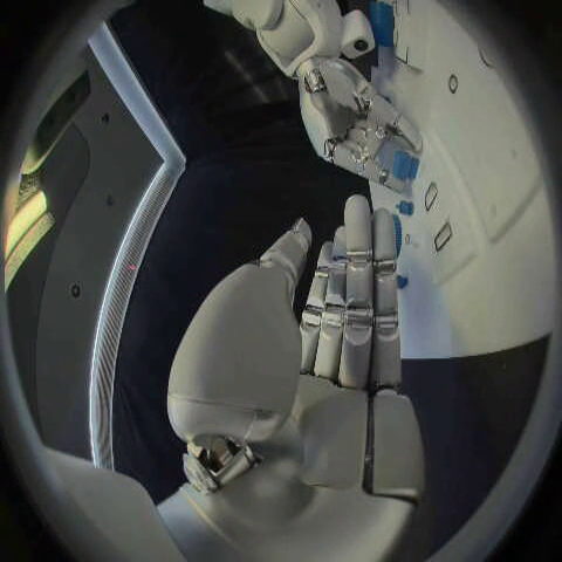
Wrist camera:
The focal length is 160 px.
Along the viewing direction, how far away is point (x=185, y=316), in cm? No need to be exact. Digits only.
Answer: 66
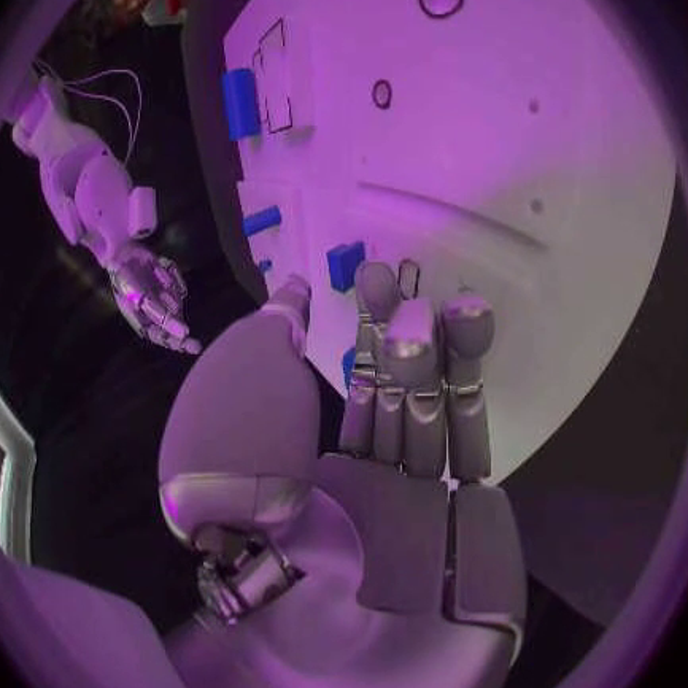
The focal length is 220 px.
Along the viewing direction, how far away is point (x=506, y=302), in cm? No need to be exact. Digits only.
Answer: 9
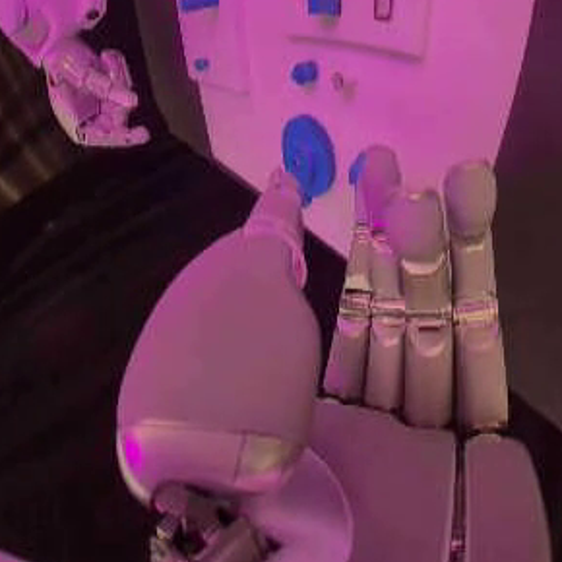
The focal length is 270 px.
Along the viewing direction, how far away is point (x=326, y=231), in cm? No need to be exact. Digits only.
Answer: 27
